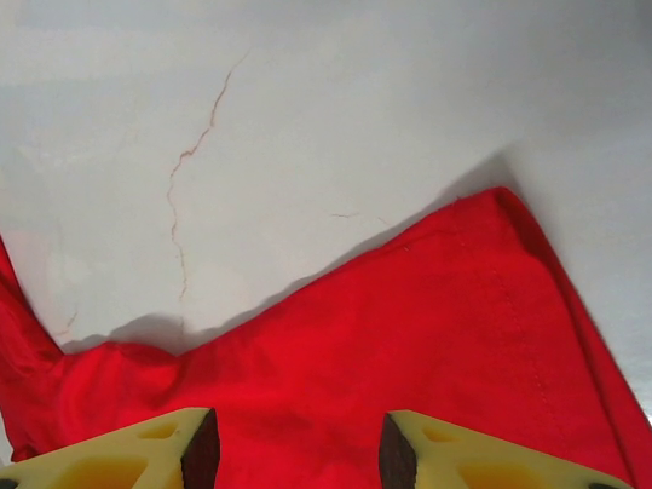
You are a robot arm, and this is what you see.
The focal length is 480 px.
Question: If the camera had to face the red cloth at (x=457, y=322) squarely, which way would it rotate, right or left?
Answer: right

Question: Would pulling the red cloth at (x=457, y=322) to the right bring it closer to the centre of the photo?
Answer: no

Question: Which way, right or left, would I slide the gripper in a photo edit to move it toward the thin brown crack-like stain at (x=191, y=151)?
Answer: left

Question: As the wrist camera sees it, which direction, right or left, takes the gripper away from contact with the thin brown crack-like stain at (x=191, y=151)?
Answer: right

